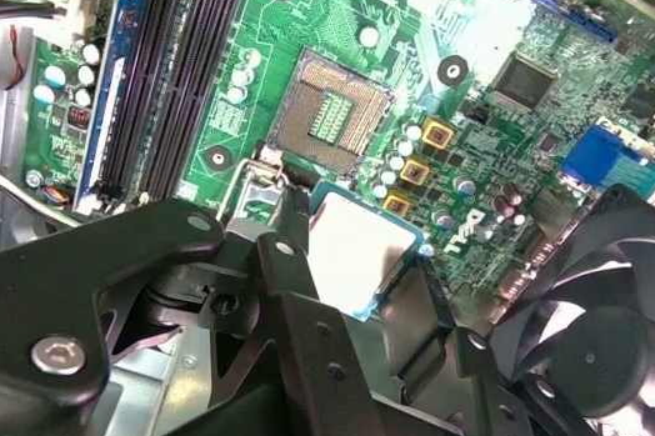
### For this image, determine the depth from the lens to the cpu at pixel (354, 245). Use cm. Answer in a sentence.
The cpu at pixel (354, 245) has a depth from the camera of 15.0 centimetres.

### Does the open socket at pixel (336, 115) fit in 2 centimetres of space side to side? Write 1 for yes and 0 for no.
0

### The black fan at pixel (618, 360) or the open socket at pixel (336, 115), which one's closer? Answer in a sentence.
The open socket at pixel (336, 115) and the black fan at pixel (618, 360) differ in depth, and the closer of them is the black fan.

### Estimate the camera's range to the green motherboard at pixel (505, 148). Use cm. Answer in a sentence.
The depth of the green motherboard at pixel (505, 148) is 21.9 centimetres.

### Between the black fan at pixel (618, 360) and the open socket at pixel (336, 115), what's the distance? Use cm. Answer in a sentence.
The 3D distance between the black fan at pixel (618, 360) and the open socket at pixel (336, 115) comes to 13.9 centimetres.

